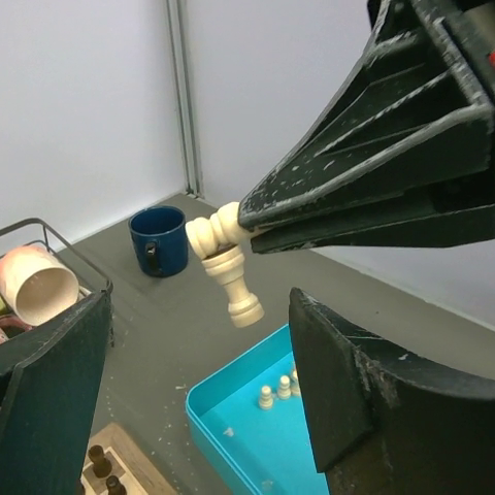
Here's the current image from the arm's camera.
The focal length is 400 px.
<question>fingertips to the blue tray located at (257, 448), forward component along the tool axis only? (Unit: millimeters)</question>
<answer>25 millimeters</answer>
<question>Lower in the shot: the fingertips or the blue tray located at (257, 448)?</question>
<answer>The blue tray located at (257, 448)</answer>
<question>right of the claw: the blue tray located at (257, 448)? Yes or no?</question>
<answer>Yes</answer>
